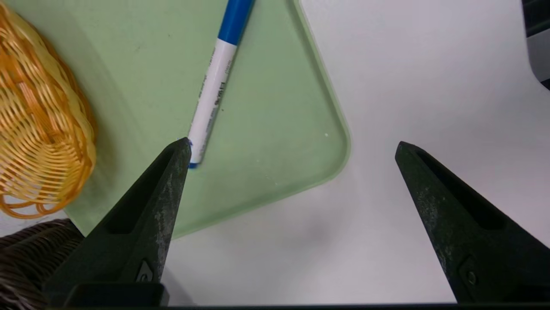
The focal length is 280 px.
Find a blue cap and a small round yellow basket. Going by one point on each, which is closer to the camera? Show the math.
Blue cap: pixel (235, 20), depth ≈ 18.9 cm
Small round yellow basket: pixel (38, 129), depth ≈ 22.3 cm
Depths: 18.9 < 22.3
Closer: blue cap
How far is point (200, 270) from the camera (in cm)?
29.1
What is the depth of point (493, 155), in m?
0.226
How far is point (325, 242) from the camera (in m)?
0.267
